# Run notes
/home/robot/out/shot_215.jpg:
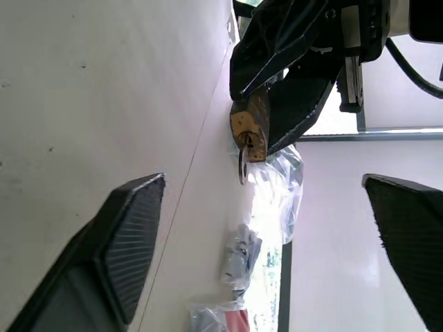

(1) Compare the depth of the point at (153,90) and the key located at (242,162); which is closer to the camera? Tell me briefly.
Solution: That's the key located at (242,162).
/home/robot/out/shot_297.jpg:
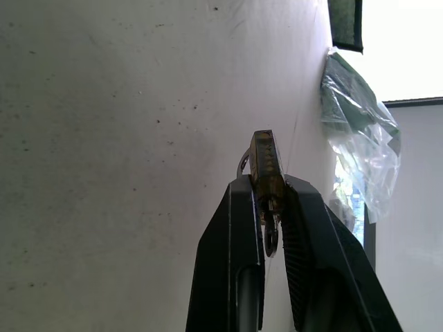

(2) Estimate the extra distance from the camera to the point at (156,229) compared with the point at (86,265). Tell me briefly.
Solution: The point at (156,229) sits 1.2 inches further back.
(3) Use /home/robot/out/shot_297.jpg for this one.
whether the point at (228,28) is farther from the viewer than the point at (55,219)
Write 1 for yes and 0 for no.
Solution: 1
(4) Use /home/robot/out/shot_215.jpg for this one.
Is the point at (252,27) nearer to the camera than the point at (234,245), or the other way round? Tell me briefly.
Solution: Closer: the point at (252,27)
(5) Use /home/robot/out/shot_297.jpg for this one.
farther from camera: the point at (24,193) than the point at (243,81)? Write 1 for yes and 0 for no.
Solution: 0
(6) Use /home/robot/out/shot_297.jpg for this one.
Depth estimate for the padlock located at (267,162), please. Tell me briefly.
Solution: Roughly 3.6 inches from the viewpoint.
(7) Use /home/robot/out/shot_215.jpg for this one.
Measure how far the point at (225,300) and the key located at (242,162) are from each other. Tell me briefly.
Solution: About 15.7 inches apart.
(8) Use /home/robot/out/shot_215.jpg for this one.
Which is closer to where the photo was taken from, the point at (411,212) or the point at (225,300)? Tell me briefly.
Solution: The point at (411,212) is nearer.
